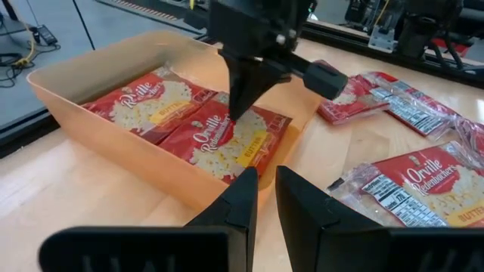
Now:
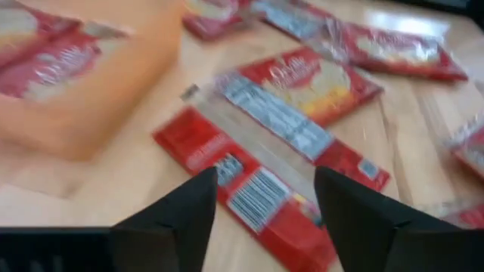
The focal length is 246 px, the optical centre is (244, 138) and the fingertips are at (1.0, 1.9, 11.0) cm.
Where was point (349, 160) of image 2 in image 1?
out of view
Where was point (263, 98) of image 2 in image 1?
[411, 205]
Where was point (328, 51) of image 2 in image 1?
[463, 156]
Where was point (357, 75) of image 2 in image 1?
out of view
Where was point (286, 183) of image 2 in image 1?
out of view
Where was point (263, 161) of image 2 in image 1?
out of view
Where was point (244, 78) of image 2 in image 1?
[386, 178]
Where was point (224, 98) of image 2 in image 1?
[372, 198]
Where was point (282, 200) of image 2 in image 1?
out of view
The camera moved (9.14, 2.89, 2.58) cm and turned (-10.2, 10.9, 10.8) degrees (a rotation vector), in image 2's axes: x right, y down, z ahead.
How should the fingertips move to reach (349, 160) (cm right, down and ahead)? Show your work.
Same point in image 1: out of view, so can't triangulate
Estimated depth ≈ 18.1 cm
Right of the camera = (x − centre x) × depth ÷ focal length = (349 − 244) × 18.1 ÷ 246 = 7.7 cm
Down from the camera = (y − centre y) × depth ÷ focal length = (160 − 138) × 18.1 ÷ 246 = 1.6 cm
Offset = (right, down, depth) − fingertips = (7.7, 1.6, 18.1) − (1.0, 1.9, 11.0) = (6.7, -0.3, 7.1) cm
If I closed now, would that point be between the fingertips? no
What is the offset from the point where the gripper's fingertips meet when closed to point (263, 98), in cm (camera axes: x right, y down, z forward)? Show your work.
Same point in image 1: (411, 205)
Lens distortion: small
With the camera's turn undone = (411, 205) rotated by (10.2, -10.9, -10.8) degrees = (352, 131)
Shift in x = 352 − 263 = 89 px
Pixels from centre = 352 − 244 = 108 px
Depth = (focal length × move right − pixels from centre × move ahead) ÷ shift = (246 × 9.14 − 108 × 2.58) ÷ 89 = (2248.44 − 278.64) ÷ 89 = 1969.8 ÷ 89 = 22.1 cm
Right of the camera = (x − centre x) × depth ÷ focal length = (263 − 244) × 22.1 ÷ 246 = 1.7 cm
Down from the camera = (y − centre y) × depth ÷ focal length = (98 − 138) × 22.1 ÷ 246 = -3.6 cm
Offset = (right, down, depth) − fingertips = (1.7, -3.6, 22.1) − (1.0, 1.9, 11.0) = (0.7, -5.5, 11.1) cm
If I closed now, would that point be between the fingertips? no
